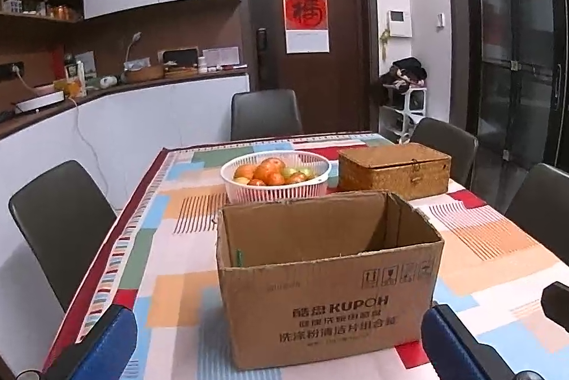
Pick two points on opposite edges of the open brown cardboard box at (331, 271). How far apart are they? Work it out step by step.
Actual size ≈ 20.1 cm
Edges: (324, 197), (340, 358)
Size in the image = sqrt((340 - 324)^2 + (358 - 197)^2) = 162 px
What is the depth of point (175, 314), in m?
0.468
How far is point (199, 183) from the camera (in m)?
0.941
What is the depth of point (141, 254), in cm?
61.2
